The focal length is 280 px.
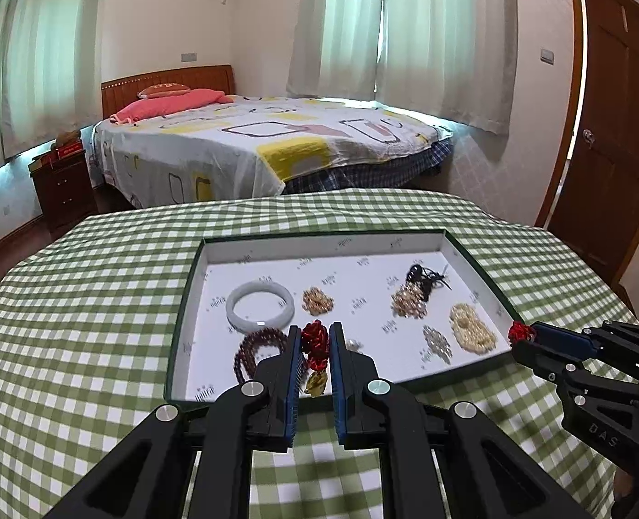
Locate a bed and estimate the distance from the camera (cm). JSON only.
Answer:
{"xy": [266, 145], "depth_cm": 59.3}

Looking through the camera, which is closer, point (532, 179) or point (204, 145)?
point (204, 145)

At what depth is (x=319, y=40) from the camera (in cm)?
158.3

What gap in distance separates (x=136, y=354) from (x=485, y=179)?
6.113 ft

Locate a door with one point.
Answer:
(609,140)

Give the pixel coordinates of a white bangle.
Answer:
[259,305]

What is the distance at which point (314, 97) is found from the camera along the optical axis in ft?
6.154

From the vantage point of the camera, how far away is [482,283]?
29.8 centimetres

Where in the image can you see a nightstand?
(65,187)

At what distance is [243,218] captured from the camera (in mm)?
444

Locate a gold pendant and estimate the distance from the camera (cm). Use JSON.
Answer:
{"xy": [316, 383], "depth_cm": 12.2}

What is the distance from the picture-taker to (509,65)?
101.1 centimetres

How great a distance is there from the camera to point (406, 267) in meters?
0.352

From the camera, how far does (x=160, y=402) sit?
18.3cm

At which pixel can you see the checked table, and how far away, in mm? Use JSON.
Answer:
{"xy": [83, 305], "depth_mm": 252}

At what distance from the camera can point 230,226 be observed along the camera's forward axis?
41.6cm

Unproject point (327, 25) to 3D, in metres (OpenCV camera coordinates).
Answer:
(0.064, -1.663, 1.478)

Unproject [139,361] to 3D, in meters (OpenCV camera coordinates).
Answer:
(-0.169, 0.095, 0.211)

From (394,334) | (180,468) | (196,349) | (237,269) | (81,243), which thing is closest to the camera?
(180,468)

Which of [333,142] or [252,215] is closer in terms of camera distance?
[252,215]

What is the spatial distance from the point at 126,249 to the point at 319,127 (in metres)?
0.723

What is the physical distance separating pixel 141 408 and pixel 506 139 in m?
1.889

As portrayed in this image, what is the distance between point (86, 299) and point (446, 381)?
1.346 feet
